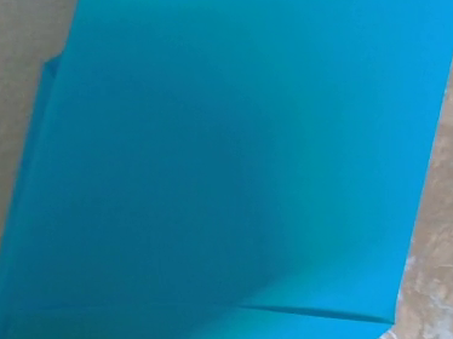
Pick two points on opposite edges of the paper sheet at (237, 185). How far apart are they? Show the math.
Actual size ≈ 9.6 cm
Edge pixels: (33, 116), (410, 245)
Apparent size = √((410 − 33)² + (245 − 116)²) = 398 px
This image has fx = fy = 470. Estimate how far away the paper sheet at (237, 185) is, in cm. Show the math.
Depth = focal length × actual size ÷ apparent size = 470 × 9.6 ÷ 398 = 11.3 cm
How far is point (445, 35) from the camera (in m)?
0.127
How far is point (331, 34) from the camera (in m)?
0.111
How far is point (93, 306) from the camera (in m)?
0.094
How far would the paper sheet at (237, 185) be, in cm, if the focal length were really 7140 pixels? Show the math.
Depth = focal length × actual size ÷ apparent size = 7140 × 9.6 ÷ 398 = 172.2 cm
